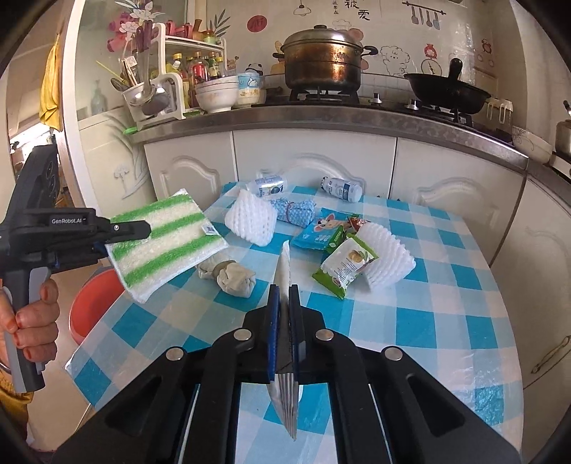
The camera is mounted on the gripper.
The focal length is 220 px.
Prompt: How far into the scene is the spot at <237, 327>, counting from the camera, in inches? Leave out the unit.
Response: 9.1

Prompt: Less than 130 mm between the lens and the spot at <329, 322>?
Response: no

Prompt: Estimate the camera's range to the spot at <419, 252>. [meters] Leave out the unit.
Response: 0.329

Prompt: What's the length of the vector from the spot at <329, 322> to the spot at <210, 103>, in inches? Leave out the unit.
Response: 23.6

